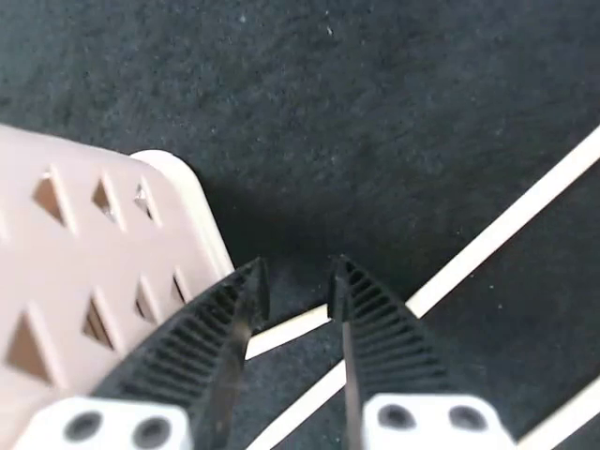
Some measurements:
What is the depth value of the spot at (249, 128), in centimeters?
approximately 14.1 centimeters
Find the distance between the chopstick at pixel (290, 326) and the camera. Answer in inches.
approximately 5.5 inches
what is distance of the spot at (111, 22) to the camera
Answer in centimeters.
approximately 15.3 centimeters
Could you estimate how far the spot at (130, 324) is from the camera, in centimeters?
approximately 9.6 centimeters
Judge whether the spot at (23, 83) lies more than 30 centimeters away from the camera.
no
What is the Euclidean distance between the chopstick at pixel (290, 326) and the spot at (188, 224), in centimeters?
approximately 4.7 centimeters
